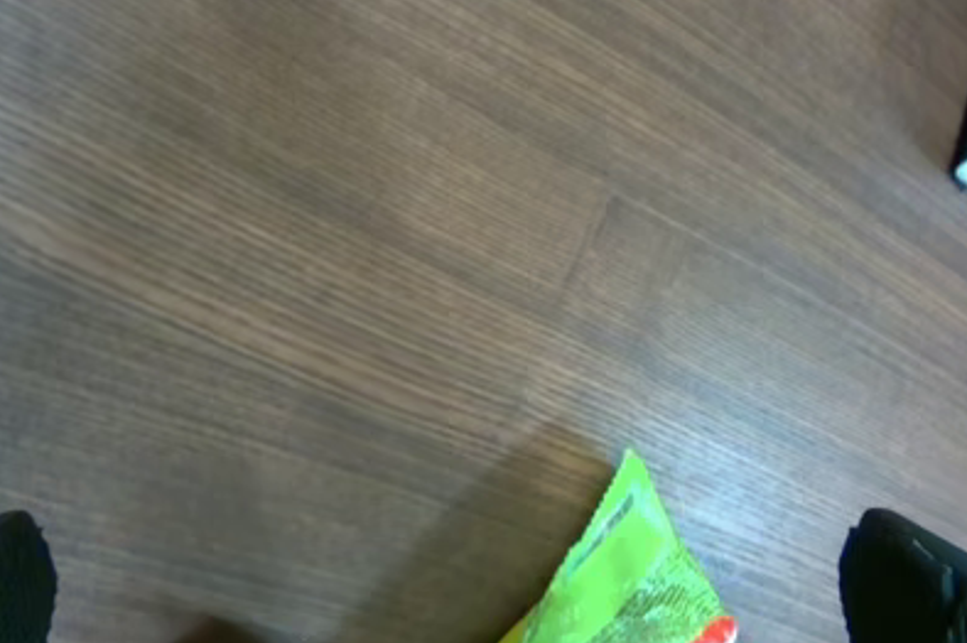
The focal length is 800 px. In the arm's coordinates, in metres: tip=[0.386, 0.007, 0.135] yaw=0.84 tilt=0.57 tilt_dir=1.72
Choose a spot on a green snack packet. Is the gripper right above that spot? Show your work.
Green snack packet: pixel (646, 617)
Spot straight below the gripper: (252, 377)
Offset right in the image ≈ 0.126 m
Offset up in the image ≈ -0.083 m
Image right, in the arm's axes = (cos(yaw), sin(yaw)) = (cos(0.84), sin(0.84)) = (0.667, 0.745)
Image up, in the arm's axes = (-sin(yaw), cos(yaw)) = (-0.745, 0.667)
Move = offset right · image right + offset up · image up = 0.126 · (0.667, 0.745) + (-0.083) · (-0.745, 0.667) = (0.146, 0.039) m
Goal = tip + move = (0.386, 0.007) + (0.146, 0.039) = (0.532, 0.046) m
Length of the move = √(0.146² + 0.039²) = 0.151 m
Lined up (within 0.02 m)? 0.151 ≥ 0.02, so no
